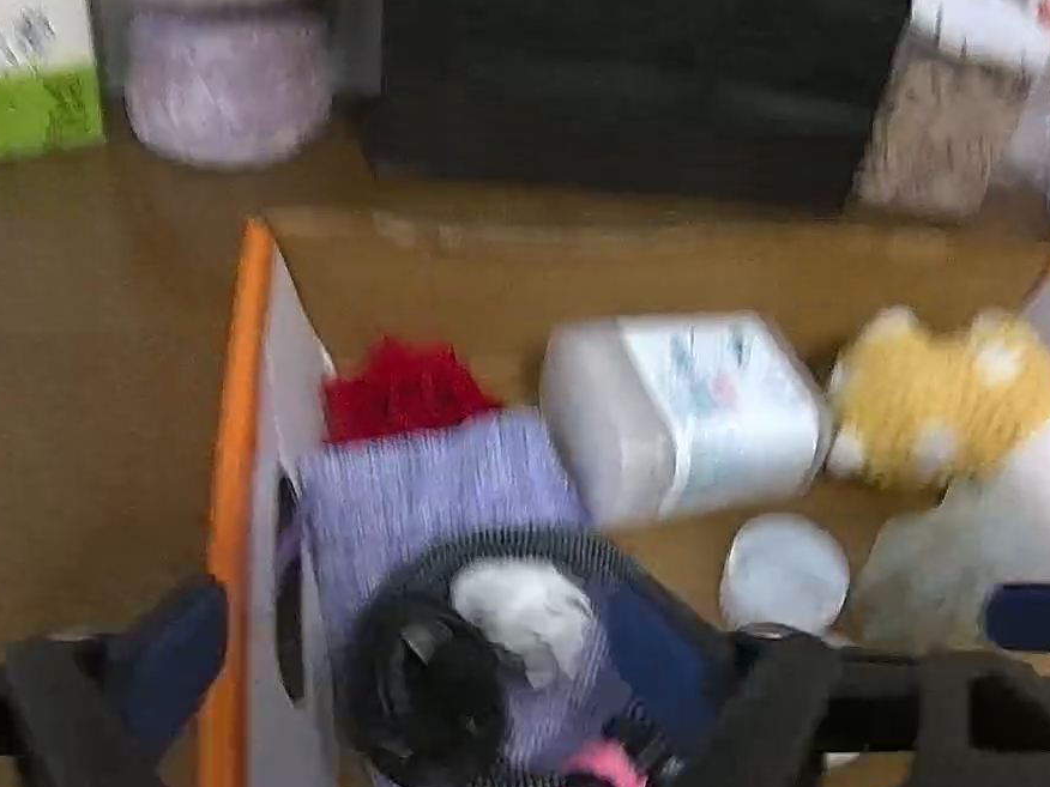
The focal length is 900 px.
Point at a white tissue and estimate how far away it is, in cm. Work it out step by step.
Location: (524, 603)
Opposite edges: (480, 562), (581, 661)
Size in the image = √((581 − 480)² + (661 − 562)²) = 141 px
True size ≈ 4.0 cm
Distance from the camera = focal length × true size / size in the image = 900 × 4.0 / 141 = 25.5 cm
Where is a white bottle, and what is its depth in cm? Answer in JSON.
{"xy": [691, 413], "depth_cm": 26.8}
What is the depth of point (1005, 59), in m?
0.38
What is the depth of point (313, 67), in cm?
43.3
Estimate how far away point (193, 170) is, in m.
0.44
